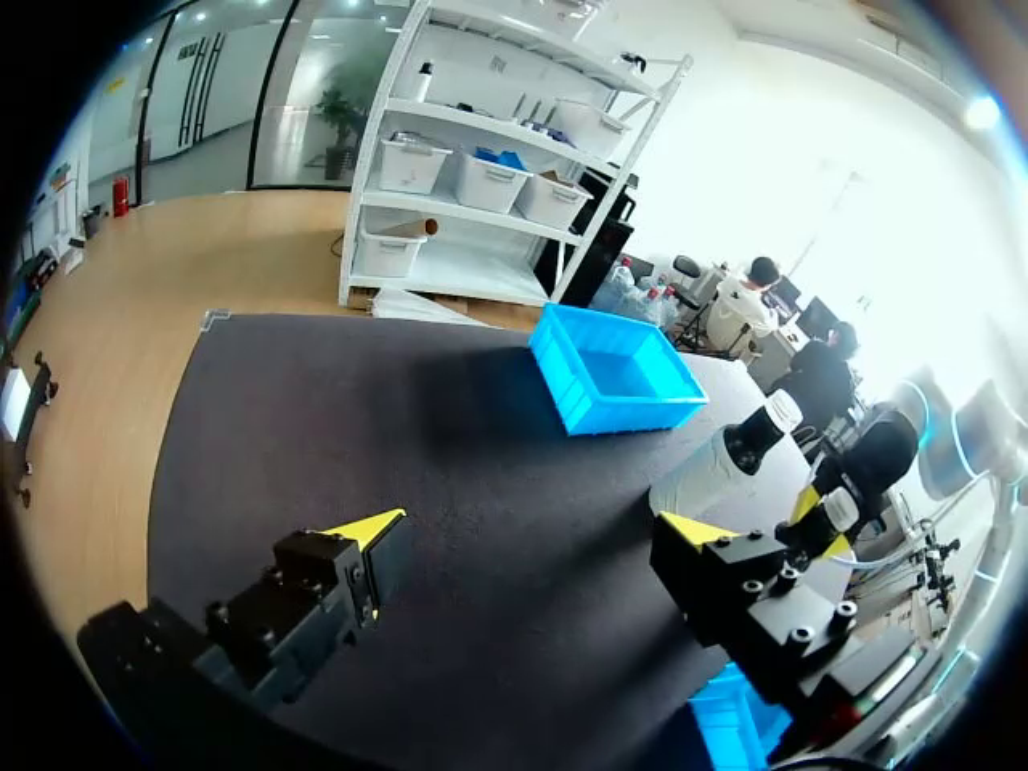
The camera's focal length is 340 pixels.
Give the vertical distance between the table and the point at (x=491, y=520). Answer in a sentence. Its height is 0.0 inches.
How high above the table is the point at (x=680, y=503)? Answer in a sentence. Its height is 1.5 inches.
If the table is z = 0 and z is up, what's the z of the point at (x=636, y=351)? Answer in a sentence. Its height is 0.9 inches.
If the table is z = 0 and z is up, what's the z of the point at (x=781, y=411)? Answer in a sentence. Its height is 7.5 inches.
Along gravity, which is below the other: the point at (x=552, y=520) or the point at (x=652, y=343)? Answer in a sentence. It's the point at (x=552, y=520).
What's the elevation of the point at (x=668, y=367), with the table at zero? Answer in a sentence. Its height is 2.1 inches.
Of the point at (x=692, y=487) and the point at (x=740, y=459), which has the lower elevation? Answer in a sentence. The point at (x=692, y=487) is lower.
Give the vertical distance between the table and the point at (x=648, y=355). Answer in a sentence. Its height is 1.4 inches.
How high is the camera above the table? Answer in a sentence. It's 10.9 inches up.
